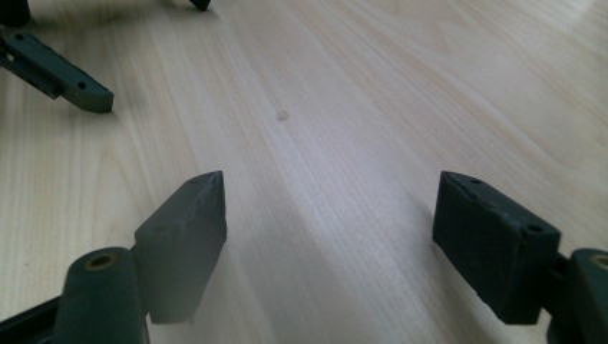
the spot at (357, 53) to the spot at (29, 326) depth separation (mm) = 104
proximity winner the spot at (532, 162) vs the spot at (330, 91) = spot at (532, 162)
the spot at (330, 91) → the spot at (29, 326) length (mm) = 129
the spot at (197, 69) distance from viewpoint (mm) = 166
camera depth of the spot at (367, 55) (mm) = 158
